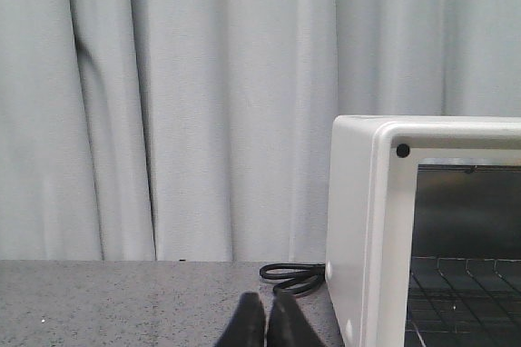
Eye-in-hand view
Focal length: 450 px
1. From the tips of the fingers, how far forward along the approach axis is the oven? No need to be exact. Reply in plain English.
Close to 11 inches.
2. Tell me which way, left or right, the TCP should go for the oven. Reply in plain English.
Should be right.
